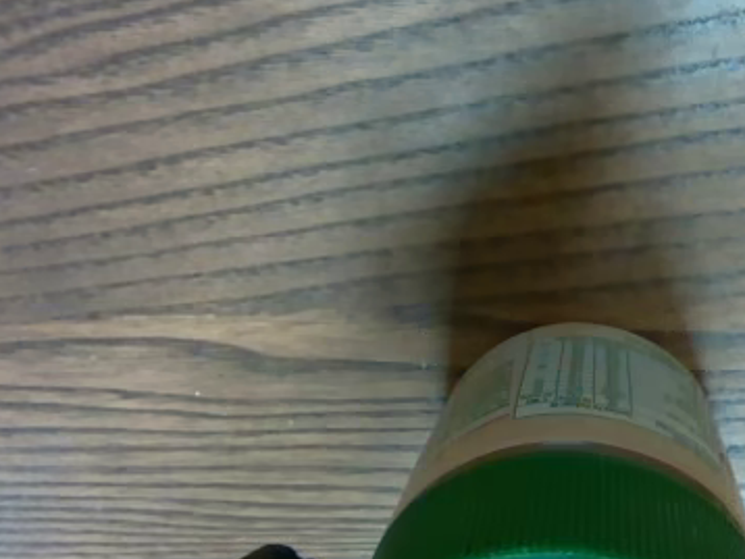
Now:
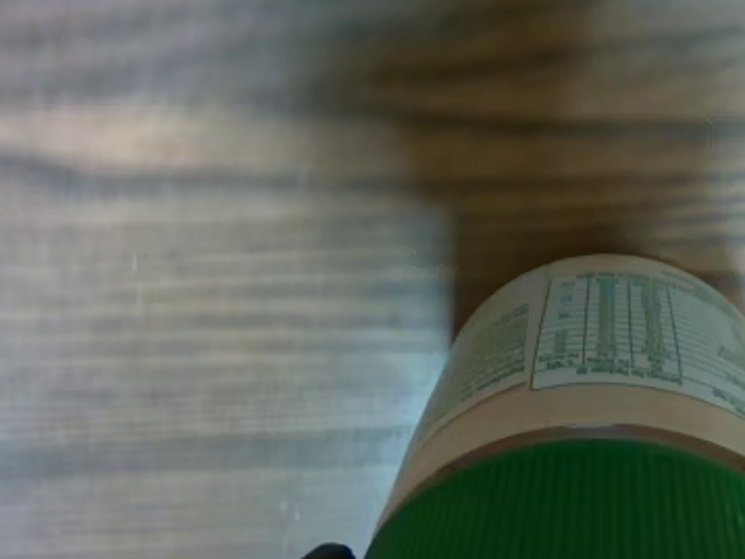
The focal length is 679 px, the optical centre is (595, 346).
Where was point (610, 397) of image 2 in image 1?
moved
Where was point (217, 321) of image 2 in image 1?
[343, 469]
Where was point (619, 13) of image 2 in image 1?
[661, 260]
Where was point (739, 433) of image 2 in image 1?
moved
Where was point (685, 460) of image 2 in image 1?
on the gripper
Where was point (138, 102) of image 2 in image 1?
[313, 313]
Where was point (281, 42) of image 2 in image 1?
[419, 276]
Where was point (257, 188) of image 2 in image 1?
[388, 373]
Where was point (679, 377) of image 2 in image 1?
moved
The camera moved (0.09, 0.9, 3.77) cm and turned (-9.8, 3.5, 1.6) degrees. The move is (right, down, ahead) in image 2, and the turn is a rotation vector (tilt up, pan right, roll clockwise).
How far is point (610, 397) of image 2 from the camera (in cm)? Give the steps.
In image 1: it moved, so can't triangulate
Estimated depth ≈ 8.4 cm
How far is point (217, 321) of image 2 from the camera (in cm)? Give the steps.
In image 1: (343, 469)
Lens distortion: small
With the camera's turn undone = (343, 469) rotated by (9.8, -3.5, -1.6) degrees = (301, 361)
Parallax in x = 301 - 217 = 84 px
Pixels from centre = 301 - 595 = -294 px
Depth = (focal length × move right - pixels from centre × move ahead) / parallax = (679 × 0.09 - (-294) × 3.77) / 84 = (61.11 - (-1108.38)) / 84 = 1169.49 / 84 = 13.9 cm
